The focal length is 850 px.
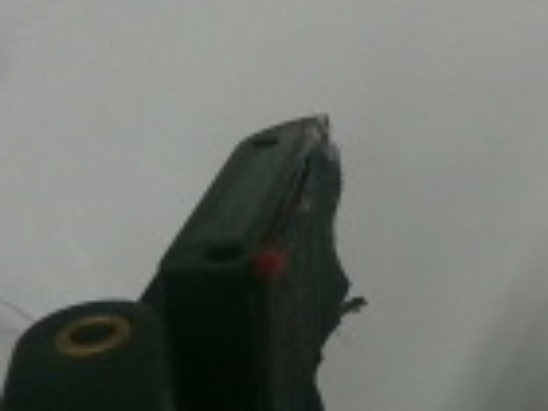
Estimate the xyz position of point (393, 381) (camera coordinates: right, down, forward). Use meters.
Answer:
(0.021, 0.031, 0.151)

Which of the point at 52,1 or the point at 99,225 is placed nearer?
the point at 99,225

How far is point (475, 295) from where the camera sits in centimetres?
15.4

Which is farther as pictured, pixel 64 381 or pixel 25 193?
pixel 25 193

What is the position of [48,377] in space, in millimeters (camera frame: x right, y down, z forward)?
(-16, 13, 69)

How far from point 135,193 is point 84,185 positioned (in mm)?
11

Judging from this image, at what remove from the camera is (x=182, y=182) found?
17.8 centimetres

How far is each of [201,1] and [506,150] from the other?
79 mm

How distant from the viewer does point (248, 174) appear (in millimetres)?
91

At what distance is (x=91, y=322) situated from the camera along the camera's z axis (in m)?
0.075

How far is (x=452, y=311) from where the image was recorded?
0.504ft

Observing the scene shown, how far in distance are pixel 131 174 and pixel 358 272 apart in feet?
0.172

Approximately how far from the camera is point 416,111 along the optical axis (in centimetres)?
17.3

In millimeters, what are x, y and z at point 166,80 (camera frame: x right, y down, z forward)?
(-22, -27, 190)

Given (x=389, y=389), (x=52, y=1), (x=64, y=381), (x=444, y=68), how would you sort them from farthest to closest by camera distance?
(x=52, y=1) > (x=444, y=68) > (x=389, y=389) > (x=64, y=381)

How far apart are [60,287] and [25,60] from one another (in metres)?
0.056

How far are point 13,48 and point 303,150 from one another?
5.04 inches

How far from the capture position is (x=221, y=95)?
185mm

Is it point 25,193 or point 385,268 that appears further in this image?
point 25,193

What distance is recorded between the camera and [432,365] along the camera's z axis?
151mm

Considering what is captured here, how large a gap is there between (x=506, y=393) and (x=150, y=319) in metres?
0.091

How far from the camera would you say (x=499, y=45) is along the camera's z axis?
17.5 cm

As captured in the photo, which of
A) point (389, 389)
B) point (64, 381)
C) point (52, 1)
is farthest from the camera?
point (52, 1)
